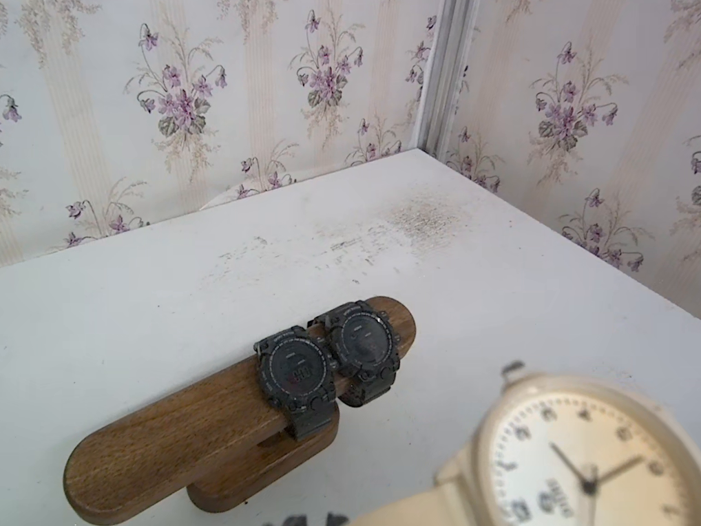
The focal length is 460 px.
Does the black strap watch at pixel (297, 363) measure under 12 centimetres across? Yes.
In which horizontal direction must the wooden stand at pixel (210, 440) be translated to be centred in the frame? Right.
